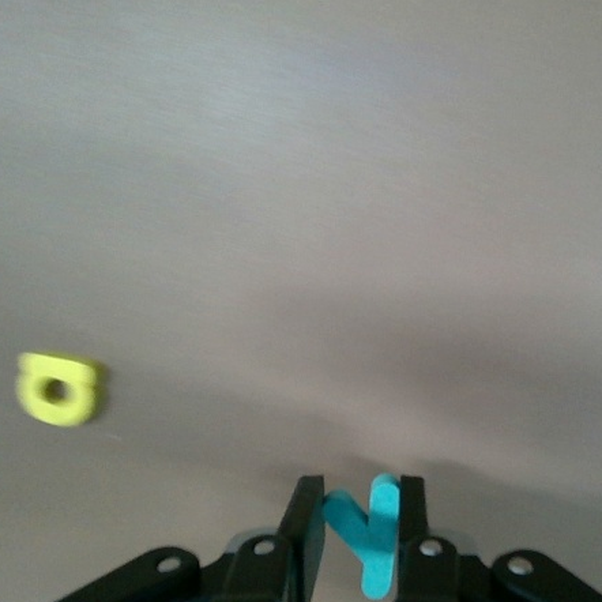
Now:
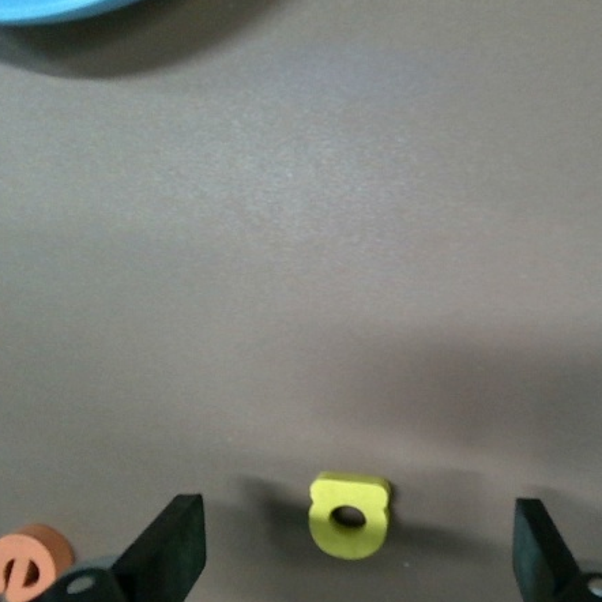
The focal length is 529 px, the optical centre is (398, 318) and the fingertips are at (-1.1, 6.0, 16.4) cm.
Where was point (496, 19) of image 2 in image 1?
out of view
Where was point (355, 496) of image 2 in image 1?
[62, 371]
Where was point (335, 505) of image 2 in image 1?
[41, 376]
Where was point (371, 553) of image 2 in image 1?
[75, 423]
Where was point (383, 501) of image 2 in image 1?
[91, 380]
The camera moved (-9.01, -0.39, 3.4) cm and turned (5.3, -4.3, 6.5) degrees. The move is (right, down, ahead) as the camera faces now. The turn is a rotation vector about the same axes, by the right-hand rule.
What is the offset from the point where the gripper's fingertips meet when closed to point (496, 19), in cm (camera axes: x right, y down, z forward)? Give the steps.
In image 1: out of view, so can't triangulate
Depth by eye ≈ 15.4 cm
Right of the camera = (x - centre x) × depth / focal length = (496 - 398) × 15.4 / 529 = 2.9 cm
Down from the camera = (y - centre y) × depth / focal length = (19 - 318) × 15.4 / 529 = -8.7 cm
From the fingertips = (right, down, depth) - fingertips = (2.9, -8.7, 15.4) - (-1.1, 6.0, 16.4) = (4.0, -14.7, -1.0) cm
Between the fingers? no
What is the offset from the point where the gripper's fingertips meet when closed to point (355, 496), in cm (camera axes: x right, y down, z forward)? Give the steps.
In image 1: (62, 371)
Lens distortion: small
Corrected for the turn = (62, 371) rotated by (-5.3, 4.3, -6.5) degrees = (121, 452)
Shift in x = 121 - 355 = -234 px
Pixels from centre = 121 - 398 = -277 px
Depth = (focal length × move right - pixels from centre × move ahead) / shift = (529 × (-9.01) - (-277) × 3.4) / (-234) = (-4766.29 - (-941.8)) / (-234) = -3824.49 / (-234) = 16.3 cm
Right of the camera = (x - centre x) × depth / focal length = (355 - 398) × 16.3 / 529 = -1.3 cm
Down from the camera = (y - centre y) × depth / focal length = (496 - 318) × 16.3 / 529 = 5.5 cm
From the fingertips = (right, down, depth) - fingertips = (-1.3, 5.5, 16.3) - (-1.1, 6.0, 16.4) = (-0.2, -0.5, -0.1) cm
Between the fingers? yes
